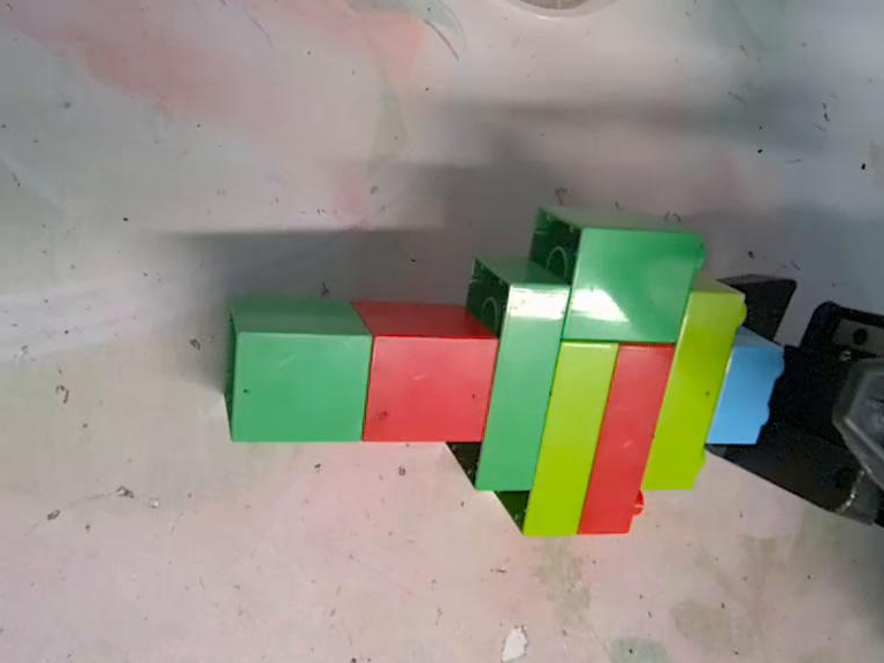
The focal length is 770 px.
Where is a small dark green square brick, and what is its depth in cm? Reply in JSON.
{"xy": [296, 375], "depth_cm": 20.3}
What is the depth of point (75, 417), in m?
0.233
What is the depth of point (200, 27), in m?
0.258
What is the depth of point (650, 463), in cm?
23.6
